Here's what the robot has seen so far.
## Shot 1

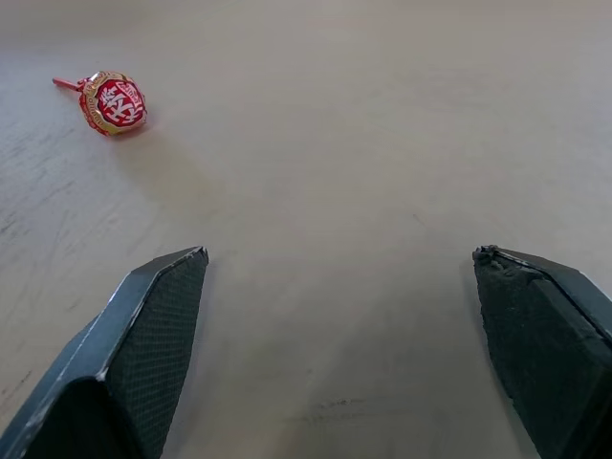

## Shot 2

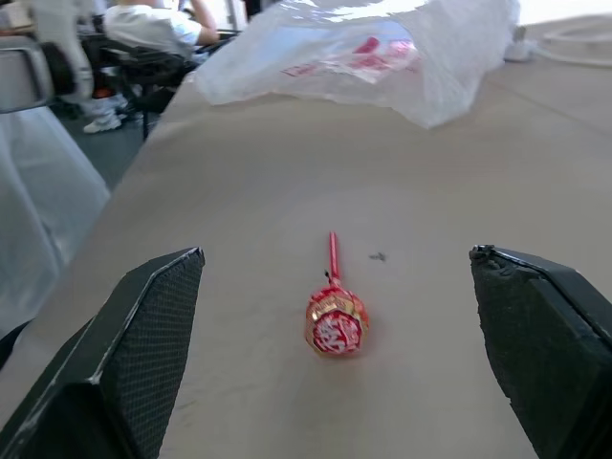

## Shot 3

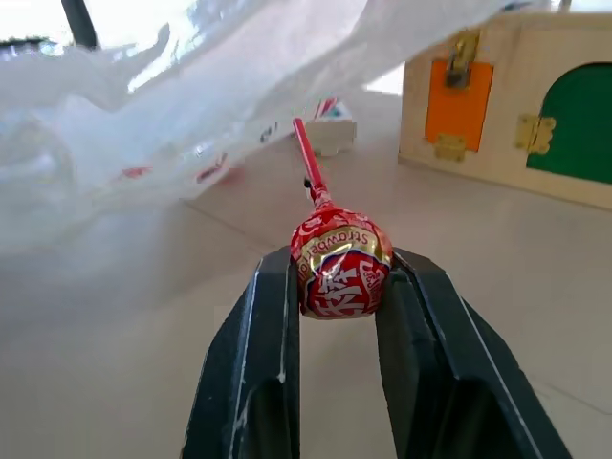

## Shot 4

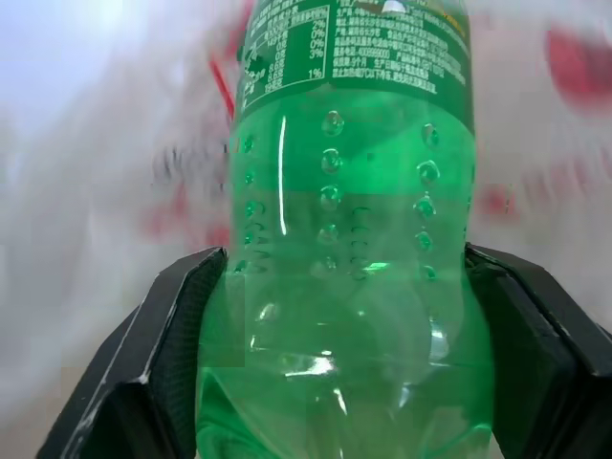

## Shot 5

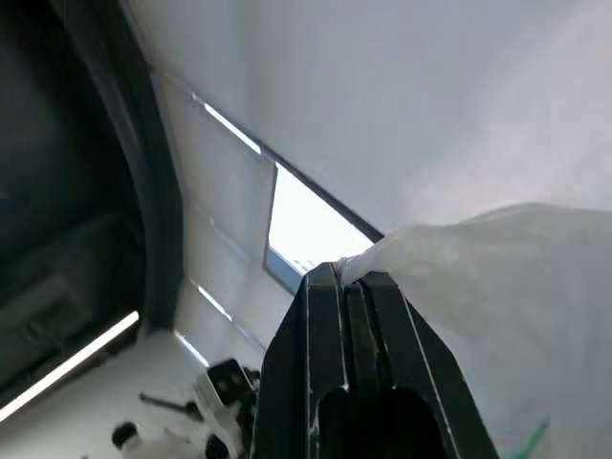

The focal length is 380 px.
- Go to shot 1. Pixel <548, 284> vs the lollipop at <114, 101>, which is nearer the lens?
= pixel <548, 284>
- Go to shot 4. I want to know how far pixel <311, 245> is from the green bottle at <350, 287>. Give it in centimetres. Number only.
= 1.1
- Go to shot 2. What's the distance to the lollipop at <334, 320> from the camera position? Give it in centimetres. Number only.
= 14.7
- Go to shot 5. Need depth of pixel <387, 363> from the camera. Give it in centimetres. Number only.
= 6.4
